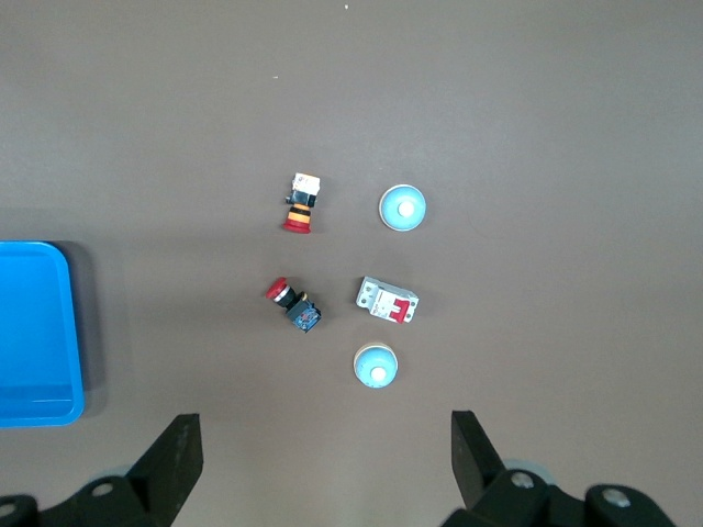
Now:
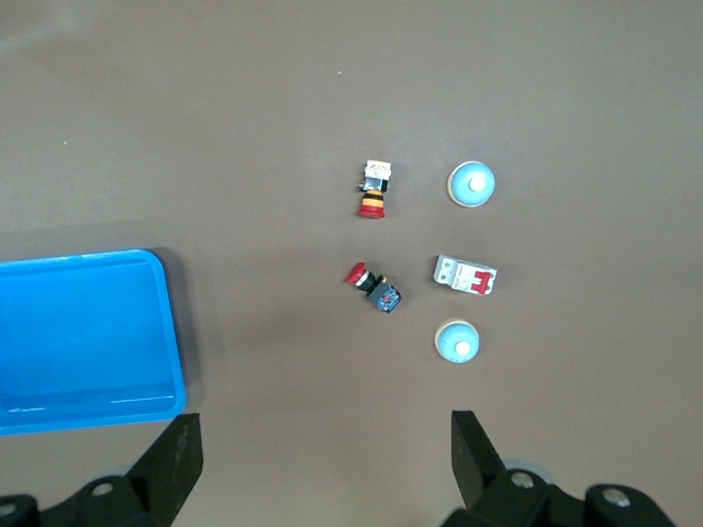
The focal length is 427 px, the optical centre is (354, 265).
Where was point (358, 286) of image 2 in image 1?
[277, 301]
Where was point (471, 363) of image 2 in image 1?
[387, 389]
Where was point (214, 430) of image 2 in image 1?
[115, 439]
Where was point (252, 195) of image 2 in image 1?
[172, 196]
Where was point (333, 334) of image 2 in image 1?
[248, 348]
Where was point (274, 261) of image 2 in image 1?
[191, 267]
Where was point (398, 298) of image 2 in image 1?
[317, 317]
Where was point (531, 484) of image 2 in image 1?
on the gripper
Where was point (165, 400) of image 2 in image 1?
[61, 403]
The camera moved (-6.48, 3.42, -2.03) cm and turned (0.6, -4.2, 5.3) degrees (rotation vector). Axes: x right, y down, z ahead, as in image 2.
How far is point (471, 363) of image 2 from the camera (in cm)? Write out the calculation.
Same point in image 1: (387, 389)
Lens distortion: small
Without the rotation = (387, 389) rotated by (-0.6, 4.2, -5.3) degrees = (431, 390)
Shift in x = 431 - 471 = -40 px
Pixels from centre = 431 - 354 = 77 px
Depth = (focal length * move right - pixels from centre * move ahead) / shift = (427 * (-6.48) - 77 * (-2.03)) / (-40) = (-2766.96 - (-156.31)) / (-40) = -2610.65 / (-40) = 65.3 cm
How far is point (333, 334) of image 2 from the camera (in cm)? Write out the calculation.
Same point in image 1: (248, 348)
Lens distortion: small
Without the rotation = (248, 348) rotated by (-0.6, 4.2, -5.3) degrees = (289, 359)
Shift in x = 289 - 333 = -44 px
Pixels from centre = 289 - 354 = -65 px
Depth = (focal length * move right - pixels from centre * move ahead) / shift = (427 * (-6.48) - (-65) * (-2.03)) / (-44) = (-2766.96 - 131.95) / (-44) = -2898.91 / (-44) = 65.9 cm
